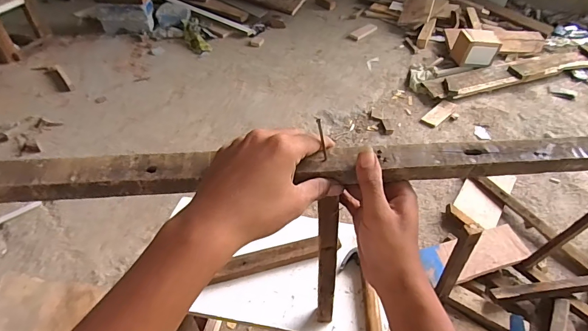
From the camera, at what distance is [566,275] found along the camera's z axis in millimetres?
892

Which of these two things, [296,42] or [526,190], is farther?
[296,42]

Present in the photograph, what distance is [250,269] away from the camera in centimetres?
64.3

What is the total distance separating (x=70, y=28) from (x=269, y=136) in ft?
5.928

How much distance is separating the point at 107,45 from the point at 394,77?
119.7 centimetres

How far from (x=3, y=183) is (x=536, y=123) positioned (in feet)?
5.053

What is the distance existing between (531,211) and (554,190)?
0.458 feet

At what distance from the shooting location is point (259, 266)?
2.121 feet

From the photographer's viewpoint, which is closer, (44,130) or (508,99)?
(44,130)

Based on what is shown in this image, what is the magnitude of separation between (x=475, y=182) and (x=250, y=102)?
820 millimetres

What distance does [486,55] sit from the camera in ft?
4.899

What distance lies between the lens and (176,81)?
1.461 meters

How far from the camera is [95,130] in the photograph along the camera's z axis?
125.9 cm

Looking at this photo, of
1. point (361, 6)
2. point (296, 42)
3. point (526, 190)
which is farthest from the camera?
point (361, 6)

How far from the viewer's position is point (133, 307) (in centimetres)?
24.1

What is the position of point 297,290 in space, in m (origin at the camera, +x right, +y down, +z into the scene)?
(0.009, 0.208, 0.627)

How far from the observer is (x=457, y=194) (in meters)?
1.098

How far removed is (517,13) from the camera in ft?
5.987

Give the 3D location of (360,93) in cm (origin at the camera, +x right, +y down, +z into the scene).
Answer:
(25.7, -27.2, 140.8)

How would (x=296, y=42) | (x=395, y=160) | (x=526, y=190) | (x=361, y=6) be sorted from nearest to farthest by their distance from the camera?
(x=395, y=160) → (x=526, y=190) → (x=296, y=42) → (x=361, y=6)

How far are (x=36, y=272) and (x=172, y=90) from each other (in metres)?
0.733

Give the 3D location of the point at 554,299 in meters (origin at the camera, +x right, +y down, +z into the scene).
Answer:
(0.621, 0.320, 0.831)

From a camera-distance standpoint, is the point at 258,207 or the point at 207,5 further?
the point at 207,5
